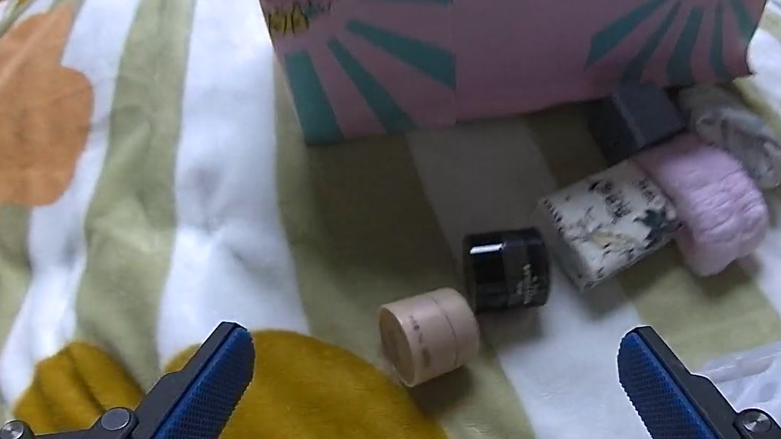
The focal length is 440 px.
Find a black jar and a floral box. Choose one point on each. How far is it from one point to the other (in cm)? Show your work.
Black jar: pixel (506, 268), depth ≈ 16.9 cm
Floral box: pixel (607, 225), depth ≈ 18.7 cm
Gap in the image plane ≈ 5.2 cm
Depth gap = 18.7 - 16.9 = 1.8 cm
Straight-line distance = sqrt(gap in the image plane^2 + depth gap^2) = sqrt(5.2^2 + 1.8^2) = 5.5 cm
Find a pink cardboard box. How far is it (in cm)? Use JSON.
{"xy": [508, 56], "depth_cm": 21.2}
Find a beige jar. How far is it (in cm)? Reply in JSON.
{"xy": [428, 335], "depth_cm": 15.1}
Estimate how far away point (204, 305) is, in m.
0.17
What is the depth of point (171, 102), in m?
0.26
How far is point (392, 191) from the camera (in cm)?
21.7
